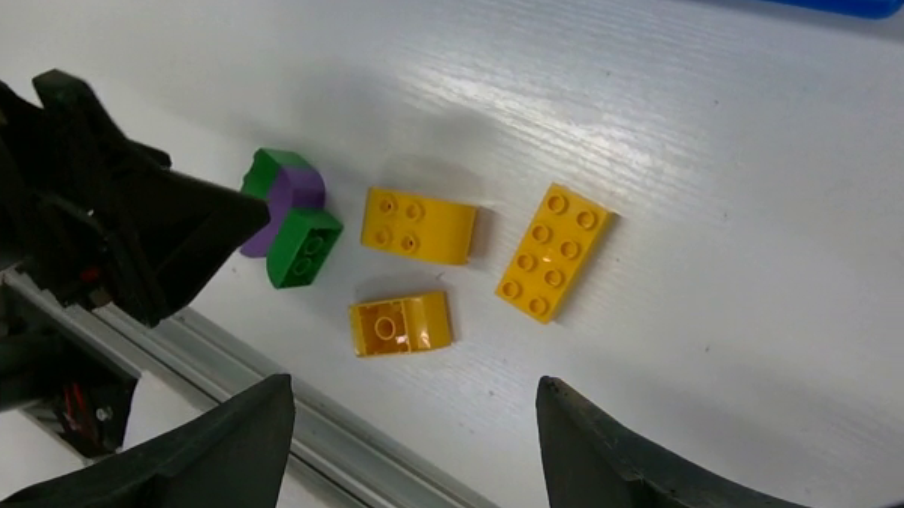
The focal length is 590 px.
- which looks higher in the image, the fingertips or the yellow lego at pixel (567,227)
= the yellow lego at pixel (567,227)
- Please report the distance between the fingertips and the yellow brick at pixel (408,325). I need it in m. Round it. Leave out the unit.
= 0.18
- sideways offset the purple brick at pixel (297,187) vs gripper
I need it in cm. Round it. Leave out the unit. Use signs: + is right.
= -8
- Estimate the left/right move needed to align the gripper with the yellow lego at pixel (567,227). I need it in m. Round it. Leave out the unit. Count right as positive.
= 0.07
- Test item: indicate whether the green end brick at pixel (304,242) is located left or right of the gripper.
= left
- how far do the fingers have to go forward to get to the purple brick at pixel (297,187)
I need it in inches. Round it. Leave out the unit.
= 8
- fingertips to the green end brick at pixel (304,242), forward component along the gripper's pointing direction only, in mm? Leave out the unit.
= 172
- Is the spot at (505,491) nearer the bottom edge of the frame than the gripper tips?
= yes
